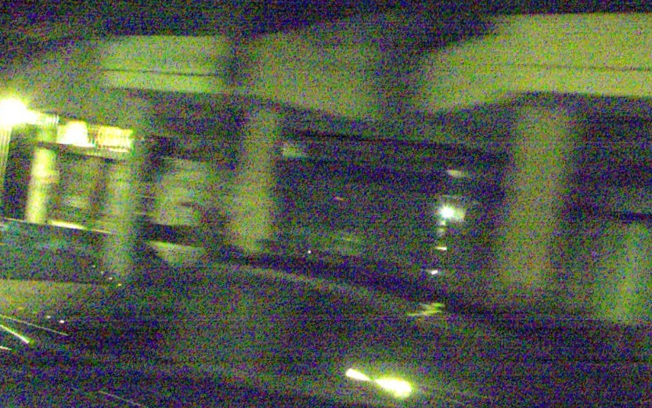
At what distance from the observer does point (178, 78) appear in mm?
9570

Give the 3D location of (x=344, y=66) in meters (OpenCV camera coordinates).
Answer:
(0.23, -1.49, 8.94)

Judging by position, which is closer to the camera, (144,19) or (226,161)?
(226,161)

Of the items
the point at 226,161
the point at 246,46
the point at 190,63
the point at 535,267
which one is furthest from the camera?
the point at 190,63

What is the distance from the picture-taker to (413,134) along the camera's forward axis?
919 cm

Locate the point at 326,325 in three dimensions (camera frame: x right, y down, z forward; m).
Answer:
(0.01, 0.40, 2.71)

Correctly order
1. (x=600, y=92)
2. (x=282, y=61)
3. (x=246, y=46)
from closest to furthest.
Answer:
(x=600, y=92)
(x=246, y=46)
(x=282, y=61)

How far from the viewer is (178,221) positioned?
1356 cm

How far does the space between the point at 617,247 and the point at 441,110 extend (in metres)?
3.26

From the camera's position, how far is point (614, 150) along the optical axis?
9.71 m

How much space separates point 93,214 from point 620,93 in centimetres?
1051

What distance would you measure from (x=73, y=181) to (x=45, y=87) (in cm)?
243

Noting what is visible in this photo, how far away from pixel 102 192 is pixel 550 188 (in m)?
9.57

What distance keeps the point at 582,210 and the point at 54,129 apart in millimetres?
9709

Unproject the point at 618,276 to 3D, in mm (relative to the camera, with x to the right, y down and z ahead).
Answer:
(3817, 889, 9613)

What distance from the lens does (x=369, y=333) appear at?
8.02 feet

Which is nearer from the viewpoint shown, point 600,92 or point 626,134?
point 600,92

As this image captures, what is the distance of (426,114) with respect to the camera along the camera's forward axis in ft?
29.1

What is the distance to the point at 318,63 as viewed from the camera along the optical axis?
350 inches

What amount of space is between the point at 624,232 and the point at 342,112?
13.1 feet

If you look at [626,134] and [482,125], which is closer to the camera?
[482,125]

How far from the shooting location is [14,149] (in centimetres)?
1855

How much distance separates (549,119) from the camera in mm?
6545
